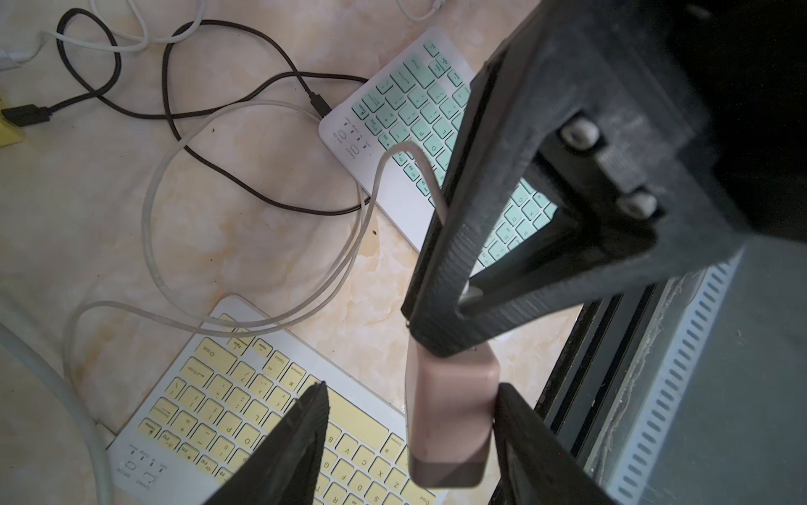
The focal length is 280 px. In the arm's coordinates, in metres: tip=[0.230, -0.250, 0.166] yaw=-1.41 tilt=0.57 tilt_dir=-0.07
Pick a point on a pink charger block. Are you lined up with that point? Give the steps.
Pink charger block: at (449, 420)
Spot straight below the gripper: (407, 401)
Gap right in the picture ≈ 0.011 m
Gap up in the picture ≈ -0.001 m
Picture right, in the arm's axes = (cos(yaw), sin(yaw)) = (cos(-1.41), sin(-1.41)) = (0.160, -0.987)
Picture up, in the arm's axes = (-sin(yaw), cos(yaw)) = (0.987, 0.160)
Move = gap right * picture right + gap up * picture up = 0.011 * (0.160, -0.987) + (-0.001) * (0.987, 0.160) = (0.001, -0.011) m
Goal = tip + move = (0.230, -0.250) + (0.001, -0.011) = (0.231, -0.261) m
Length of the move = sqrt(0.001^2 + (-0.011)^2) = 0.011 m
Lined up (within 0.02 m)? 0.011 < 0.02, so yes
